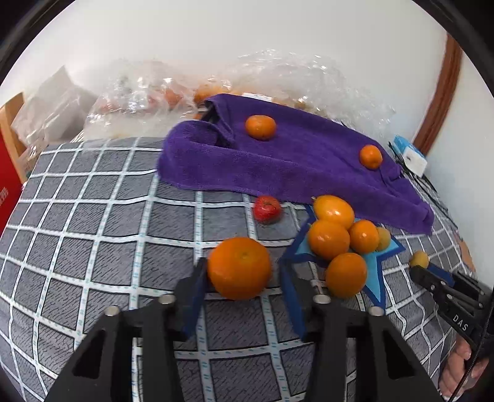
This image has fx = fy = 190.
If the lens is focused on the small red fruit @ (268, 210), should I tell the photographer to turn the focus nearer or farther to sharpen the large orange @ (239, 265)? nearer
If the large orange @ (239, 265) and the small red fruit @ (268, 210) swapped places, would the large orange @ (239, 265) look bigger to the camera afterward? no
